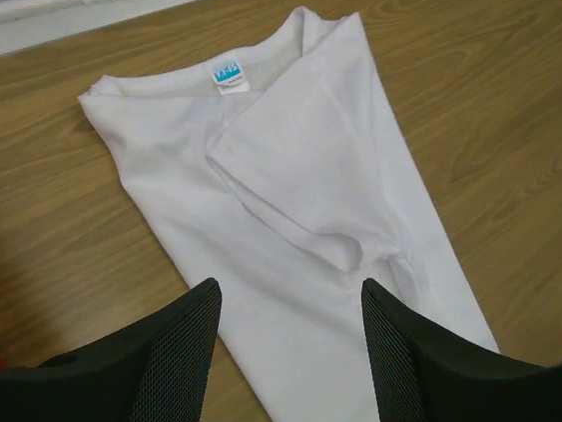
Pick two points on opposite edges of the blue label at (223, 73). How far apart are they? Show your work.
Real span ~ 2.1 cm
Endpoints: (216, 77), (238, 66)
Apparent span = sqrt((238 - 216)**2 + (77 - 66)**2) = 25 px
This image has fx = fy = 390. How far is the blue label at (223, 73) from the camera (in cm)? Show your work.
Distance from the camera = focal length * real span / apparent span = 390 * 2.1 / 25 = 32.8 cm
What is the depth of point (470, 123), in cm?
40.5
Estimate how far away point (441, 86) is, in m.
0.398
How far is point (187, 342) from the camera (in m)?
0.108
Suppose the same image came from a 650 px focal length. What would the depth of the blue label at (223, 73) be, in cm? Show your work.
Distance from the camera = focal length * real span / apparent span = 650 * 2.1 / 25 = 54.6 cm
